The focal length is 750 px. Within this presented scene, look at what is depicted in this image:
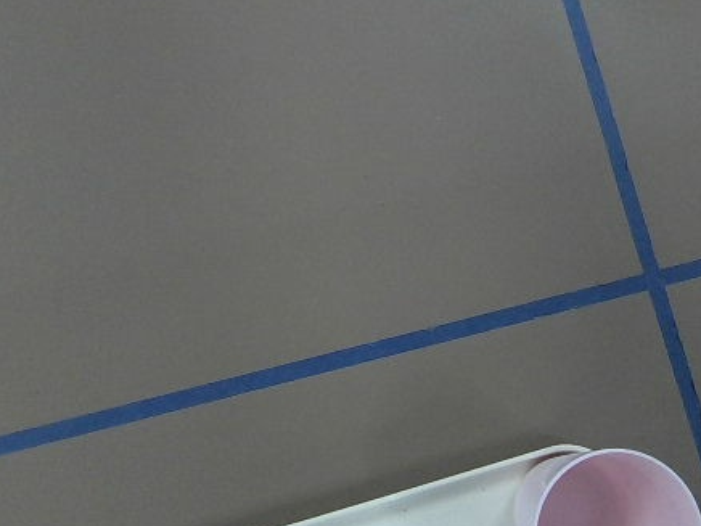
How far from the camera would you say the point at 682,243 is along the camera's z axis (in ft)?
1.39

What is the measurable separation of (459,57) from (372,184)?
0.305 feet

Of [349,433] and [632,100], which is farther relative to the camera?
[632,100]

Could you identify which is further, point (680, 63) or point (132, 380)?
point (680, 63)

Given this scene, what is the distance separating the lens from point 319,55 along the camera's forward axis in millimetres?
440

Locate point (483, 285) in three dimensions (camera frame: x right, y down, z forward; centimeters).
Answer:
(7.5, 1.3, 41.8)

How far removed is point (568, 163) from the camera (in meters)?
0.43

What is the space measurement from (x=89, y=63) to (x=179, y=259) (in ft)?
0.41

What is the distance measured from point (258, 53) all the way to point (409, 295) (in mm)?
165

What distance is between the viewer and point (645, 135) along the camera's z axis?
0.43 metres

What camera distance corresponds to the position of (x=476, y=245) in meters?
0.42

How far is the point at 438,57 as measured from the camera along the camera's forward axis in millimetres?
441

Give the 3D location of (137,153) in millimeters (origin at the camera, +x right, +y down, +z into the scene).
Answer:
(-119, -61, 429)

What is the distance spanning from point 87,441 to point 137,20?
9.38 inches

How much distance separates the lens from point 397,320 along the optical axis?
0.41 metres

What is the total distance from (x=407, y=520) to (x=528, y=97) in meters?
0.25

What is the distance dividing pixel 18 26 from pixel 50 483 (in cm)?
25.6

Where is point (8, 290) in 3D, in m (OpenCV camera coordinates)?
(-0.184, 0.015, 0.416)

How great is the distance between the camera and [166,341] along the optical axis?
41.2 cm

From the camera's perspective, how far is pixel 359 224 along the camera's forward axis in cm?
42.3
